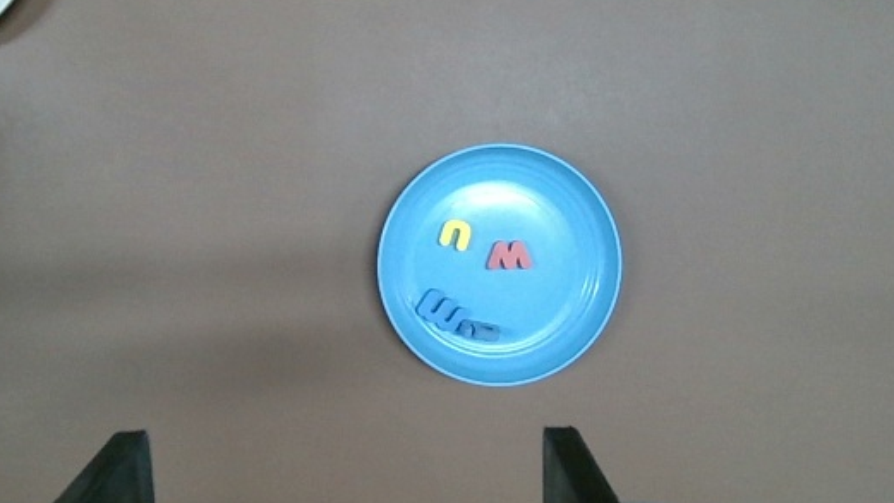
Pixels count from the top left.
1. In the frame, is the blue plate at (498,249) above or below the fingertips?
above
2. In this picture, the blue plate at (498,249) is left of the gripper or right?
right
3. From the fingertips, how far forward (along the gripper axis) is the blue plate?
approx. 15.3 inches
